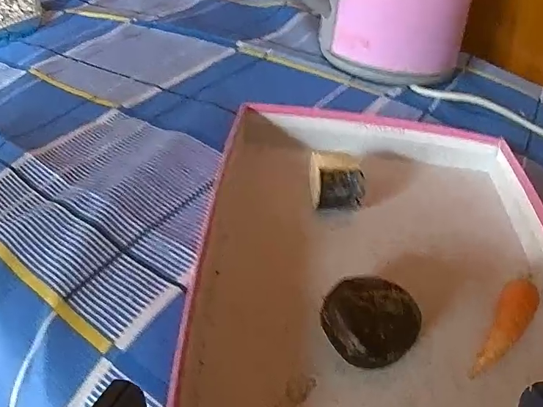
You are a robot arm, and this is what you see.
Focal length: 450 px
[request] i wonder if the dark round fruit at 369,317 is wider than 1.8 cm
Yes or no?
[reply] Yes
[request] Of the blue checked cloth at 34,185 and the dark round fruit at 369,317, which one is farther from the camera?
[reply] blue checked cloth
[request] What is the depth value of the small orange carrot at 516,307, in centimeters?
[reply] 20.9
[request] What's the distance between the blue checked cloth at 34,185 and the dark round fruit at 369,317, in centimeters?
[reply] 22.8
